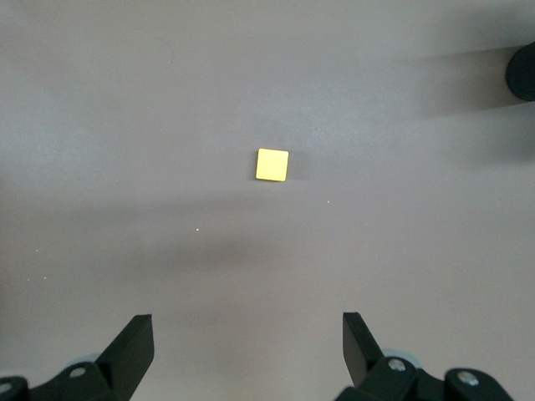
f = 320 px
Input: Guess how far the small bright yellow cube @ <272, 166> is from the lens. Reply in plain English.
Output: Close to 0.543 m.
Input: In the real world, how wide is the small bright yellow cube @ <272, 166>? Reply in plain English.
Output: Approximately 0.049 m.
